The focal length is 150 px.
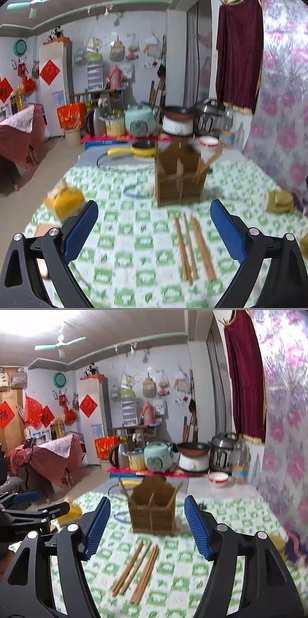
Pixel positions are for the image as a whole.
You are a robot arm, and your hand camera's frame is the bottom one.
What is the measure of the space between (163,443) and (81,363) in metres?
2.709

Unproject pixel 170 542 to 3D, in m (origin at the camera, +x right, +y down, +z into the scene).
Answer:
(0.055, 0.248, 0.414)

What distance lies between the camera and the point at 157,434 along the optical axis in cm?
246.9

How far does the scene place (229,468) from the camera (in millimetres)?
918

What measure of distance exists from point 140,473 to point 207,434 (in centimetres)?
162.3

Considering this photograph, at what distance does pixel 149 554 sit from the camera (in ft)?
1.198

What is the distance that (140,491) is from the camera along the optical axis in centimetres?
48.7

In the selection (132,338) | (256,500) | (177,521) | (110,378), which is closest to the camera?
(177,521)

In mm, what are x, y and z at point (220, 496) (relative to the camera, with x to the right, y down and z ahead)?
(336, 165, 670)

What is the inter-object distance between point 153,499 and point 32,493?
345 mm

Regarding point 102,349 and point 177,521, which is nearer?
point 177,521

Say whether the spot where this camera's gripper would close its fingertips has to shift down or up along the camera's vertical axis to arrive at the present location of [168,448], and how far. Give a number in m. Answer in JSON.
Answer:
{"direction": "up", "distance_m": 0.147}

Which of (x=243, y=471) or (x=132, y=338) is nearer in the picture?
(x=243, y=471)

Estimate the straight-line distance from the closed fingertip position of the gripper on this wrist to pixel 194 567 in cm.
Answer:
31.4

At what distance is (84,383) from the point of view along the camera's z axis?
2.204m

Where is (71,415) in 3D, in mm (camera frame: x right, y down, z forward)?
(-1748, -1024, 2636)

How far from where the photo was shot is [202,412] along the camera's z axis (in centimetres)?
216.9

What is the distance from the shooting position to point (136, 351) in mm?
2137

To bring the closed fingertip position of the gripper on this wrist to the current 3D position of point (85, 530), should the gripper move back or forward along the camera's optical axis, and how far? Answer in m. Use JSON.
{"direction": "back", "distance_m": 0.051}

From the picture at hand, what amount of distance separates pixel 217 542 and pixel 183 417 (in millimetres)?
2560

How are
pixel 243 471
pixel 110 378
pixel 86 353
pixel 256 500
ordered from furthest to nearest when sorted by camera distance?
pixel 110 378 > pixel 86 353 > pixel 243 471 > pixel 256 500

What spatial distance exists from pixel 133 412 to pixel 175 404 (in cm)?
76.4

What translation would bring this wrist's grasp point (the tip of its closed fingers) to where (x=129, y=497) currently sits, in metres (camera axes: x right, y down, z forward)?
(-0.070, 0.069, 0.307)

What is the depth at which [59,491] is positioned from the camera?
5.972 ft

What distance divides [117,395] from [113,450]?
69.76 inches

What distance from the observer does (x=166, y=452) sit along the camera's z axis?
3.415 feet

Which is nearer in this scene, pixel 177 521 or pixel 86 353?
pixel 177 521
